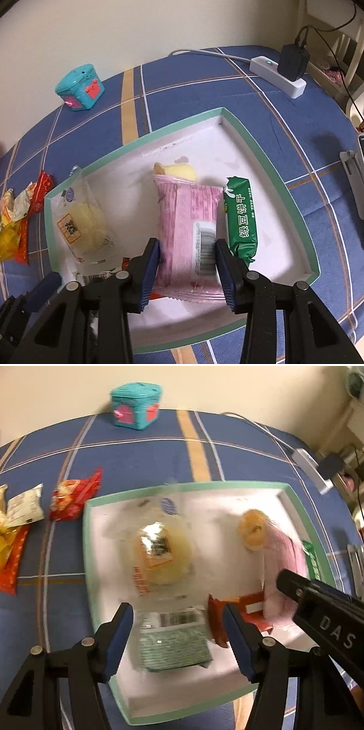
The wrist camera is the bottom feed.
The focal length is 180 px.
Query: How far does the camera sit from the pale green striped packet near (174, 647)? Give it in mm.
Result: About 134 mm from the camera.
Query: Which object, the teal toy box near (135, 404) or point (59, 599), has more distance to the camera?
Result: The teal toy box near (135, 404) sits farther back.
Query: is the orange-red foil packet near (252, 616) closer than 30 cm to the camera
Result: Yes
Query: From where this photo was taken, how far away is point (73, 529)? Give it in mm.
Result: Roughly 190 mm.
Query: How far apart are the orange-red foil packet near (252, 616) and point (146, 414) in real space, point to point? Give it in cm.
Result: 35.1 cm
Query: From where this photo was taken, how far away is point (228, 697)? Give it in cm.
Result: Somewhere near 12.5 cm.
